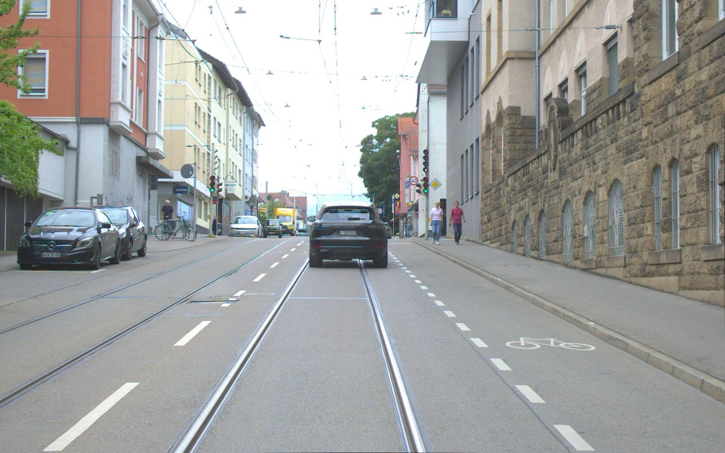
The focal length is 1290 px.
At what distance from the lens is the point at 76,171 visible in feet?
168

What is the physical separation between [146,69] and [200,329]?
44.4 metres

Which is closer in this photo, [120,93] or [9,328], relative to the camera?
[9,328]

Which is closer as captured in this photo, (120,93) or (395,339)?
(395,339)

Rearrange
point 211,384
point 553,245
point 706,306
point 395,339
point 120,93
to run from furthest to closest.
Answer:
point 120,93
point 553,245
point 706,306
point 395,339
point 211,384

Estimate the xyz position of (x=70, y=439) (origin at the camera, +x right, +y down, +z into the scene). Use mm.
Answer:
(-1905, 1418, 8500)

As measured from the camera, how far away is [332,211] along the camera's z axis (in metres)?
31.6

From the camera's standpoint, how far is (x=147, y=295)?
2142cm

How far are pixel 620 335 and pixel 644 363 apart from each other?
75.0 inches

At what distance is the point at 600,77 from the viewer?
34136mm

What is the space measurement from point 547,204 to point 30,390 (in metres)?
26.8

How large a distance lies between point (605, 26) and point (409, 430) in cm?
2602

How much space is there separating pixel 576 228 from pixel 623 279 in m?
6.44

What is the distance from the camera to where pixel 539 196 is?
38.0 meters

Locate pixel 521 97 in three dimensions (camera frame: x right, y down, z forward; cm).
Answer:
(531, -408, 4269)

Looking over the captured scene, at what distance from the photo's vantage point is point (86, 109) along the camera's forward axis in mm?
51247

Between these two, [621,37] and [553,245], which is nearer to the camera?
[621,37]

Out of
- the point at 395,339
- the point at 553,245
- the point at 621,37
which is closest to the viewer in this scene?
the point at 395,339

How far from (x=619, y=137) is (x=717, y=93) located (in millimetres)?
7313

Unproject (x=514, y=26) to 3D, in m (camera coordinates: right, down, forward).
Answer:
(5.24, -6.59, 43.92)

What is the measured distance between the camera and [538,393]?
10996 mm

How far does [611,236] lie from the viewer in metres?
27.1

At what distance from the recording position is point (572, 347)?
14701 mm
